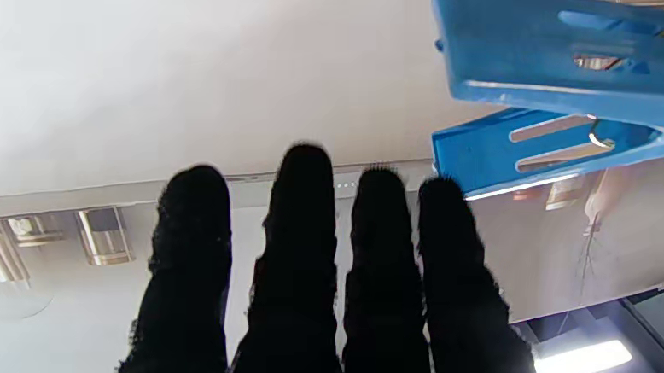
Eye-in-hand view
Question: Which would the camera see as farther away: the spot at (519, 80) or the spot at (39, 100)?
A: the spot at (519, 80)
B: the spot at (39, 100)
Answer: B

Question: i need the depth for the spot at (319, 1)
A: 13.8 inches
B: 24.7 inches
Answer: B

Question: Guess how far the spot at (412, 38) is from the lens.
A: 26.5 inches
B: 46.5 inches
C: 15.1 inches
Answer: A

Question: Does the spot at (4, 133) sit beyond the 60 inches mark from the camera?
A: No
B: Yes
Answer: A

Question: I need the actual distance from the spot at (39, 100) to the spot at (319, 1), not the on-screen one.
A: 4.7 inches
B: 15.4 inches
C: 28.0 inches
D: 8.5 inches
Answer: B

Question: Depth reading at the spot at (347, 178)?
A: 30.1 inches
B: 65.6 inches
C: 311.4 inches
D: 142.9 inches
Answer: A

Question: Give me the direct distance from the spot at (413, 54) to the spot at (347, 178).
A: 13.1 inches
B: 19.2 inches
C: 28.3 inches
D: 8.9 inches
Answer: D

Question: How far is the spot at (413, 54) from me, looking through this camera?
A: 27.0 inches
B: 45.1 inches
C: 75.4 inches
D: 16.1 inches
Answer: A

